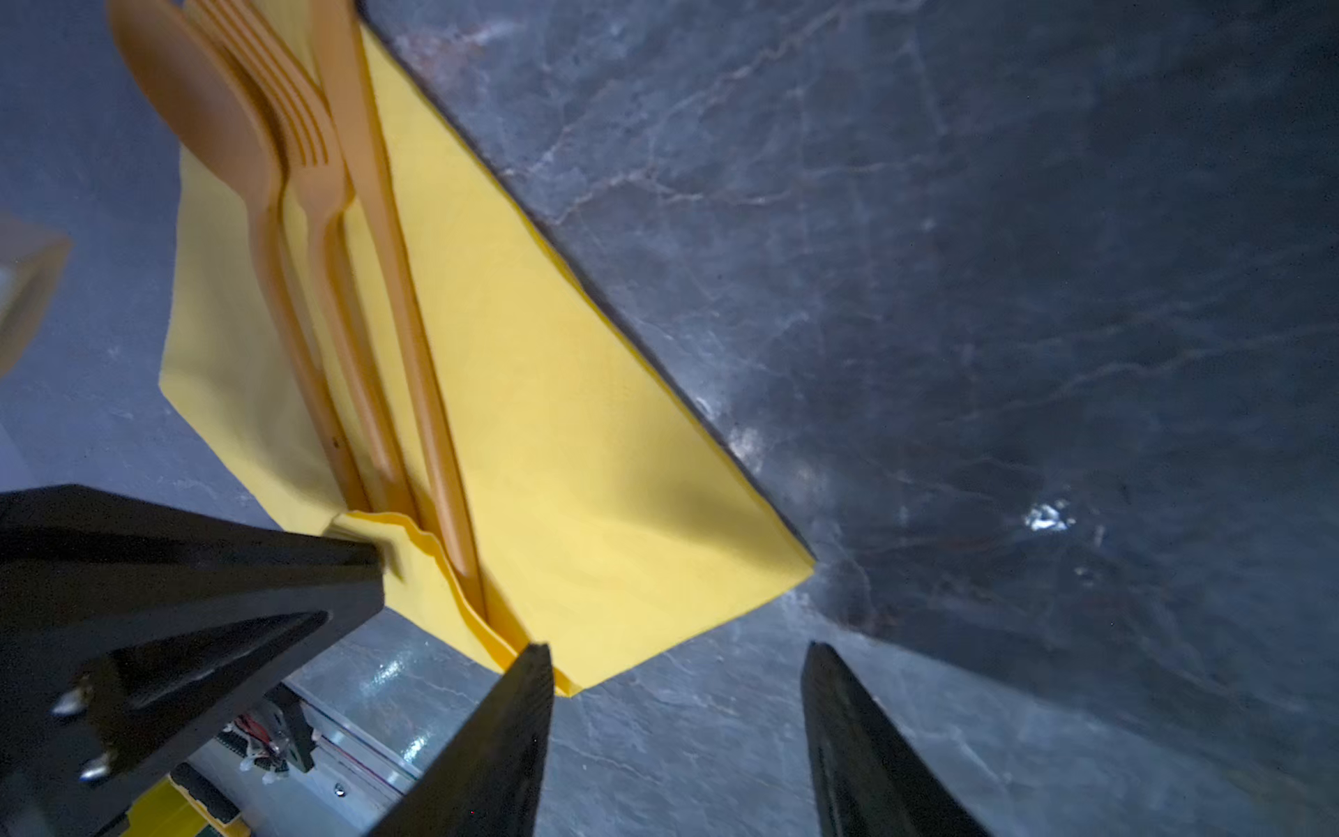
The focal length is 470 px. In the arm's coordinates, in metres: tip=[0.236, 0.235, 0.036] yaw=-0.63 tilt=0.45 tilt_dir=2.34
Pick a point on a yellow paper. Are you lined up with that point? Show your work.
Yellow paper: at (634, 545)
Where the gripper would land: (712, 592)
Gap right in the picture ≈ -0.020 m
Gap up in the picture ≈ 0.007 m
Picture right, in the arm's axes = (cos(yaw), sin(yaw)) = (cos(-0.63), sin(-0.63)) = (0.808, -0.589)
Picture up, in the arm's axes = (-sin(yaw), cos(yaw)) = (0.589, 0.808)
Move = gap right × picture right + gap up × picture up = -0.020 × (0.808, -0.589) + 0.007 × (0.589, 0.808) = (-0.012, 0.017) m
New position = tip + move = (0.236, 0.235) + (-0.012, 0.017) = (0.224, 0.252) m
Distance to move = √((-0.012)² + 0.017²) = 0.021 m
Lined up (within 0.02 m)? 0.021 ≥ 0.02, so no
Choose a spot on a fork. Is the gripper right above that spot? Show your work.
Fork: at (244, 33)
Where the gripper would land: (712, 592)
Gap right in the picture ≈ -0.114 m
Gap up in the picture ≈ 0.115 m
Picture right, in the arm's axes = (cos(yaw), sin(yaw)) = (cos(-0.63), sin(-0.63)) = (0.808, -0.589)
Picture up, in the arm's axes = (-sin(yaw), cos(yaw)) = (0.589, 0.808)
Move = gap right × picture right + gap up × picture up = -0.114 × (0.808, -0.589) + 0.115 × (0.589, 0.808) = (-0.024, 0.160) m
New position = tip + move = (0.236, 0.235) + (-0.024, 0.160) = (0.212, 0.395) m
Distance to move = √((-0.024)² + 0.160²) = 0.162 m
Lined up (within 0.02 m)? 0.162 ≥ 0.02, so no
